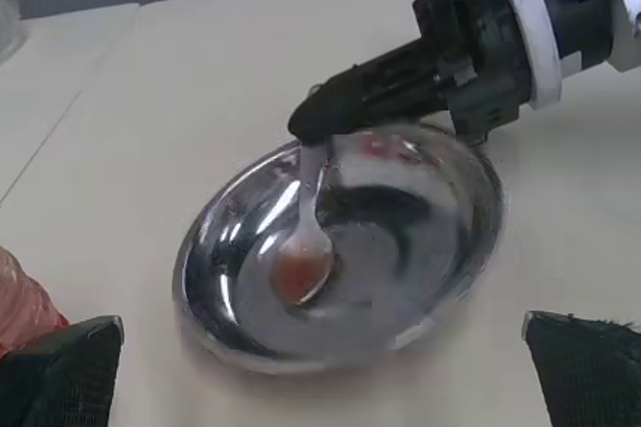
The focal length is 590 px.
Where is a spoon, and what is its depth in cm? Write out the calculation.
Pixel: (304, 259)
Endpoints: (294, 303), (330, 142)
Apparent size = √((330 − 294)² + (303 − 142)²) = 165 px
Physical size ≈ 7.9 cm
Distance from the camera = focal length × physical size / apparent size = 590 × 7.9 / 165 = 28.2 cm
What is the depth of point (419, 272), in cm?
25.4
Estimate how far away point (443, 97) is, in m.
0.254
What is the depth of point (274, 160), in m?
0.289
